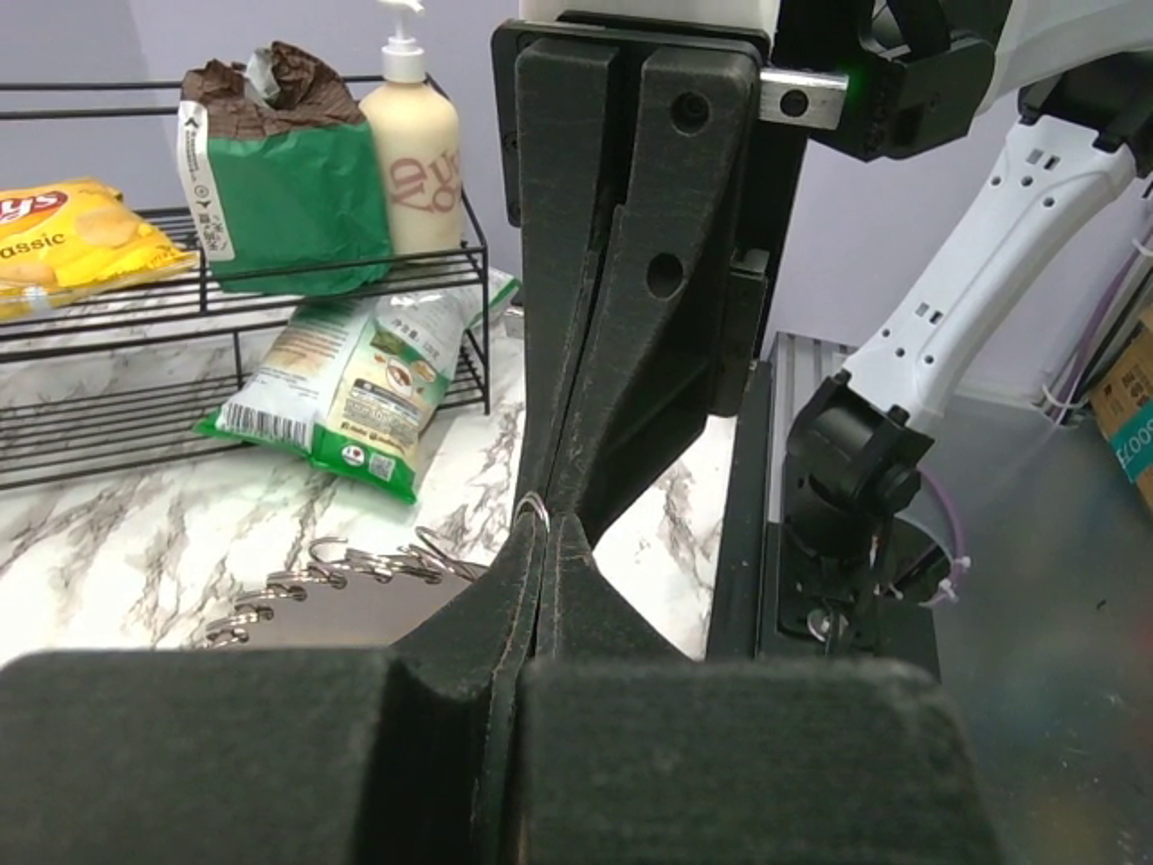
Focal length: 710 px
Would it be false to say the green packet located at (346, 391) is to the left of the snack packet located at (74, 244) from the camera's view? yes
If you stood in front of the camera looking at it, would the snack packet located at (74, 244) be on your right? yes
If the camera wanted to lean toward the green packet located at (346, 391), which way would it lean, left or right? left
